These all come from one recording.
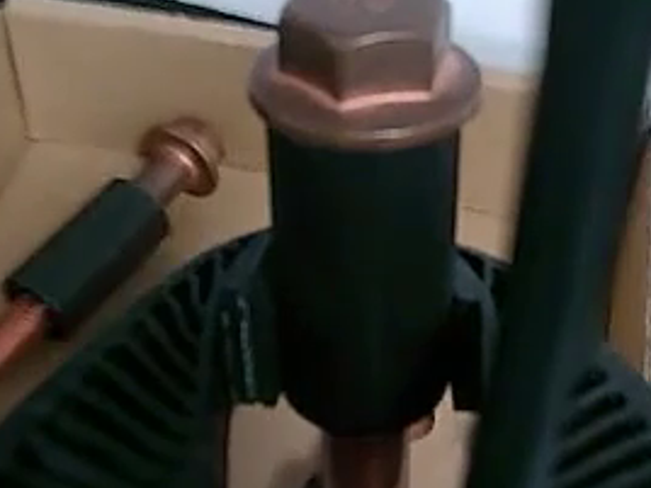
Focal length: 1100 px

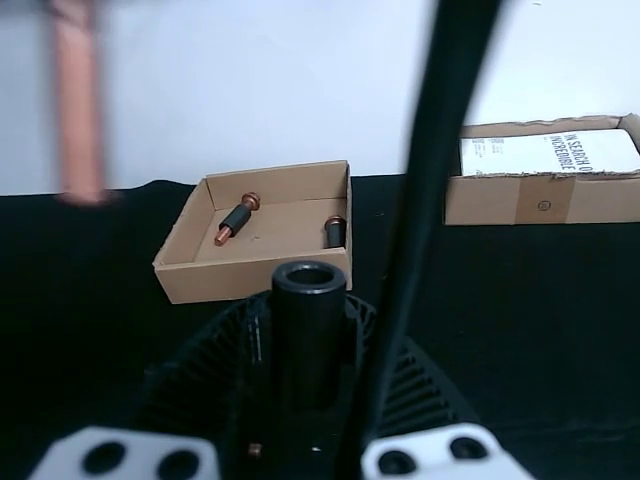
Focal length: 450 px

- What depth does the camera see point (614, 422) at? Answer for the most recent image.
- 0.235 m
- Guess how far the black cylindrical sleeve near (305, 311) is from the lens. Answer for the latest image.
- 0.107 m
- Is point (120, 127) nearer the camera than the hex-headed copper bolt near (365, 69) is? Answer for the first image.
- no
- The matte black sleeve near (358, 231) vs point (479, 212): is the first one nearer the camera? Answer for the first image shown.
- yes
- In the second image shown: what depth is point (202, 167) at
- 0.526 m
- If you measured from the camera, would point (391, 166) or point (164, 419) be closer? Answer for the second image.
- point (164, 419)
